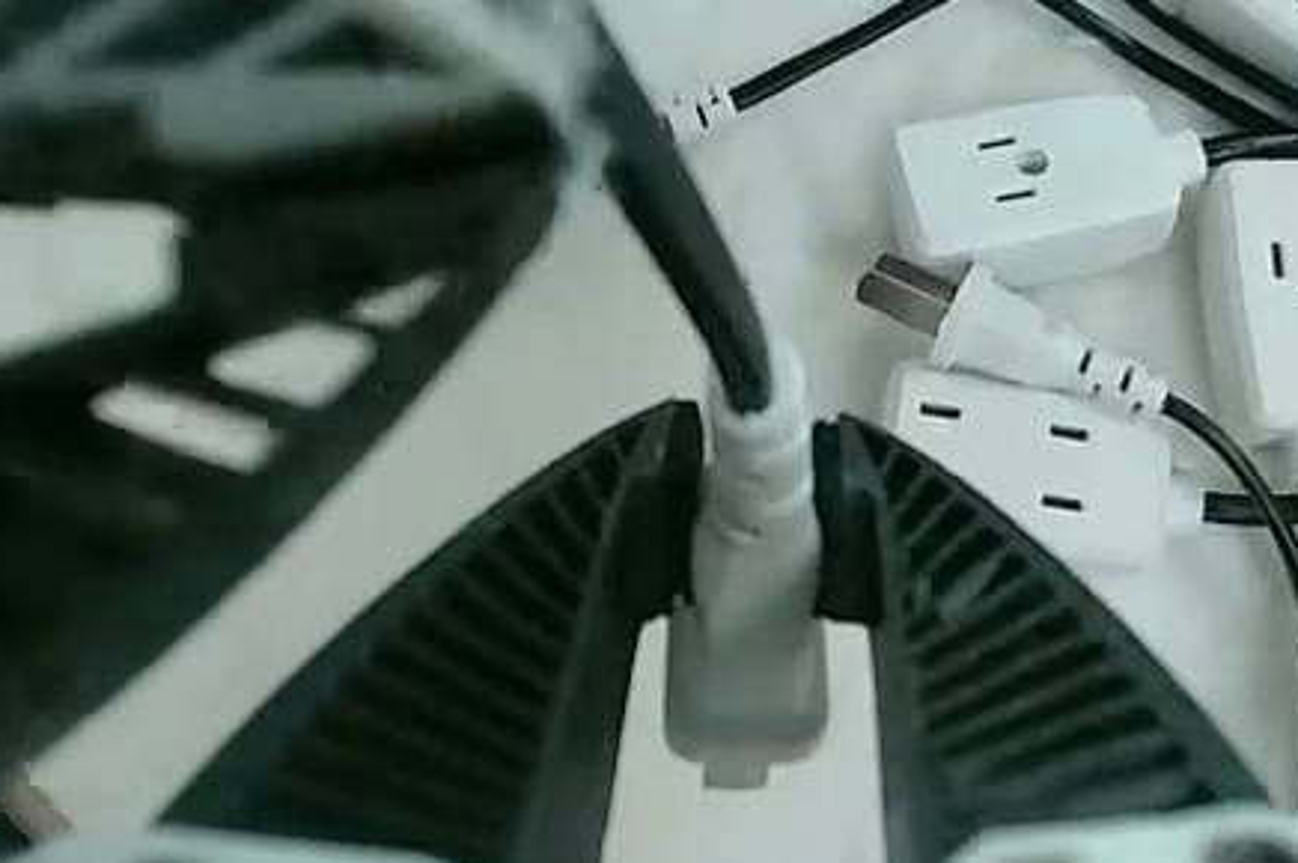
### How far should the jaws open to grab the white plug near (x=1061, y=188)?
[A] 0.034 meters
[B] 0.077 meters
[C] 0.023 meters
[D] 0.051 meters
[A]

